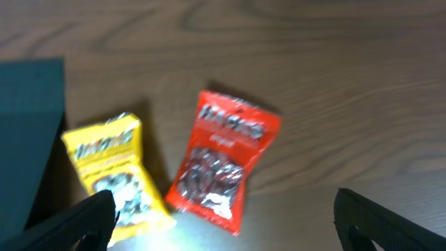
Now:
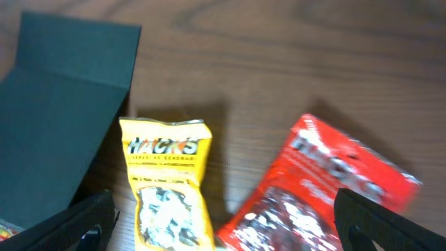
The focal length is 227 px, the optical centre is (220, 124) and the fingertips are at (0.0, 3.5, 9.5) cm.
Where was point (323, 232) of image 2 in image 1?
[233, 167]
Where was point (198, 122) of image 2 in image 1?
[126, 114]
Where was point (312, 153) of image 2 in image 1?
[213, 117]
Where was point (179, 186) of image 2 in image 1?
[123, 167]
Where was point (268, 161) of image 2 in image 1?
[189, 133]
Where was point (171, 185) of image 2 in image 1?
[117, 169]
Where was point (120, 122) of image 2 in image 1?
[62, 137]
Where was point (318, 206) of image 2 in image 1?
[225, 150]
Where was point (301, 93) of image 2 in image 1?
[198, 79]
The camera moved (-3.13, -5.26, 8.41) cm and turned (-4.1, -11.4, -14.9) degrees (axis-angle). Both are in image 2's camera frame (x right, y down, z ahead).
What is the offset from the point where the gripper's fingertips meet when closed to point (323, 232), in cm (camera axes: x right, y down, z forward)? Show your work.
Match in image 1: (233, 167)
Lens distortion: small
With the camera's turn undone = (233, 167) rotated by (4.1, 11.4, 14.9) degrees = (269, 159)
Parallax in y = 159 - 232 = -73 px
Pixels from centre = 159 - 124 = 35 px
Depth = (focal length · move down - pixels from centre · move ahead) / parallax = (227 · (-5.26) - 35 · 8.41) / (-73) = (-1194.02 - 294.35) / (-73) = -1488.37 / (-73) = 20.4 cm
Right of the camera = (x - centre x) · depth / focal length = (323 - 220) · 20.4 / 227 = 9.3 cm
Down from the camera = (y - centre y) · depth / focal length = (232 - 124) · 20.4 / 227 = 9.7 cm
From the fingertips = (right, down, depth) - fingertips = (9.3, 9.7, 20.4) - (0.0, 3.5, 9.5) = (9.3, 6.2, 10.9) cm
Between the fingers? no
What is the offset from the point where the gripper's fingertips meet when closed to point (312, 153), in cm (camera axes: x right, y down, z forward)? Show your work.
Match in image 1: (213, 117)
Lens distortion: small
With the camera's turn undone = (213, 117) rotated by (4.1, 11.4, 14.9) degrees = (262, 105)
Parallax in x = 262 - 312 = -50 px
Pixels from centre = 262 - 220 = 42 px
Depth = (focal length · move right - pixels from centre · move ahead) / parallax = (227 · (-3.13) - 42 · 8.41) / (-50) = (-710.51 - 353.22) / (-50) = -1063.73 / (-50) = 21.3 cm
Right of the camera = (x - centre x) · depth / focal length = (312 - 220) · 21.3 / 227 = 8.6 cm
Down from the camera = (y - centre y) · depth / focal length = (153 - 124) · 21.3 / 227 = 2.7 cm
From the fingertips = (right, down, depth) - fingertips = (8.6, 2.7, 21.3) - (0.0, 3.5, 9.5) = (8.6, -0.8, 11.8) cm
Between the fingers? no
